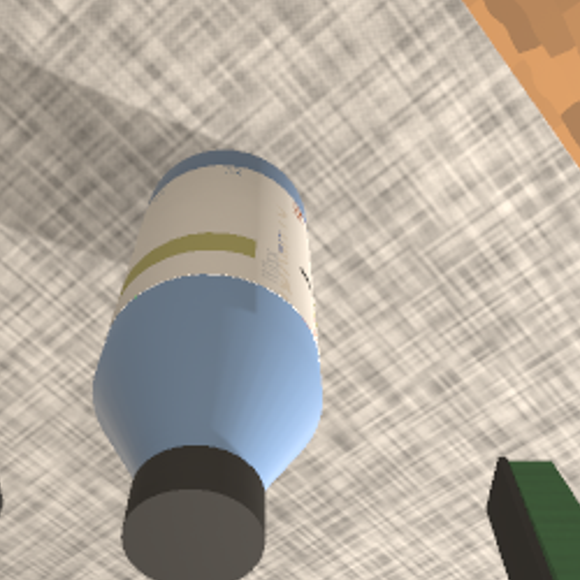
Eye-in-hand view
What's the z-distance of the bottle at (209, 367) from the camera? 17.9 centimeters
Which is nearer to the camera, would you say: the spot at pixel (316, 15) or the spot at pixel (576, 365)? the spot at pixel (316, 15)
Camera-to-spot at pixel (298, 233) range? 25.3 centimeters
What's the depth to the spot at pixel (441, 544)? 38.3 centimeters
